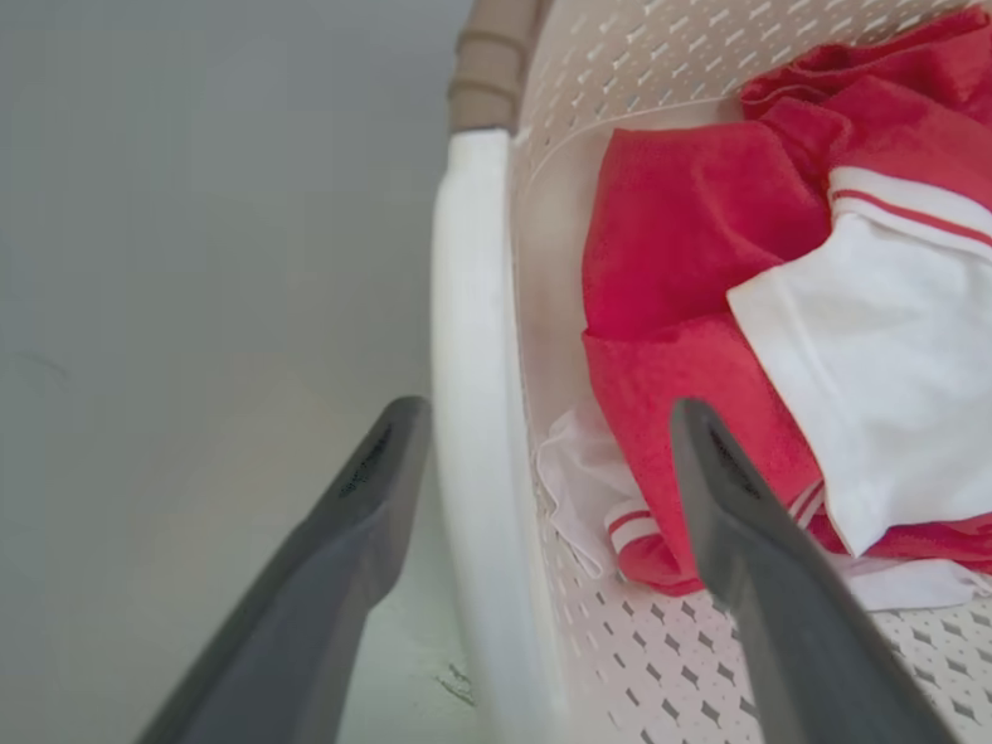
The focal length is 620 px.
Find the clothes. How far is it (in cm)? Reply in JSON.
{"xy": [856, 329], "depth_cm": 16.4}
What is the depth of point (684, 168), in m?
0.165
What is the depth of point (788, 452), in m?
0.168
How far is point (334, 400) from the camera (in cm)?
22.4
